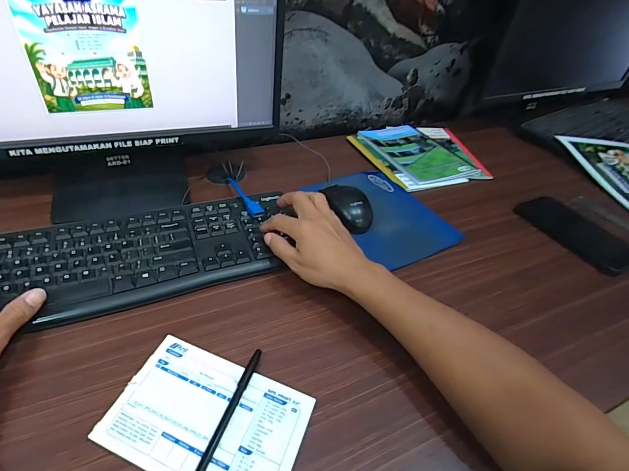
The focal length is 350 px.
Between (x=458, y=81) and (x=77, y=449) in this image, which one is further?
(x=458, y=81)

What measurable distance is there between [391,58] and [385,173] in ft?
0.875

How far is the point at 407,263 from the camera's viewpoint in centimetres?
48.3

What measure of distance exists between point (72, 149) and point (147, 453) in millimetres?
401

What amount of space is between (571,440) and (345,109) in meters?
0.662

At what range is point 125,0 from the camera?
0.392 m

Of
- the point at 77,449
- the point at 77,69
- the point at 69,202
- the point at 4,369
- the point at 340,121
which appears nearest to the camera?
the point at 77,449

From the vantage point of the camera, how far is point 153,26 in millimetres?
418

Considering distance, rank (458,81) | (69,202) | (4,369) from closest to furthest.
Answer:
(4,369) < (69,202) < (458,81)

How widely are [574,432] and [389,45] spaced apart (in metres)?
0.690

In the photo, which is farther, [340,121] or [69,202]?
[340,121]

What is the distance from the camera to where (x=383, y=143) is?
28.87 inches

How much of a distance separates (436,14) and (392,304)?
65.4 centimetres

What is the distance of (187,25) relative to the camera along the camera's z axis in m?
0.433

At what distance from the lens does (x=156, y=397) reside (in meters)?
0.309

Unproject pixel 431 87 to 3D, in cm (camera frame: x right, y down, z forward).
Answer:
(26.7, -34.4, 84.4)

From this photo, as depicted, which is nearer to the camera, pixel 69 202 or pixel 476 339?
pixel 476 339

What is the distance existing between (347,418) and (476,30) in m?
0.843

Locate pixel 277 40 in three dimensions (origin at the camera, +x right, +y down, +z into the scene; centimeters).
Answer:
(-5.2, -27.0, 48.6)

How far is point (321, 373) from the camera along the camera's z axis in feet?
1.147

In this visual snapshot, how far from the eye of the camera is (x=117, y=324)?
0.360m

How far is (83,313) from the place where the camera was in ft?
1.170

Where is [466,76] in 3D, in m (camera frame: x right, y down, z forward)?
(0.359, -0.381, 0.875)
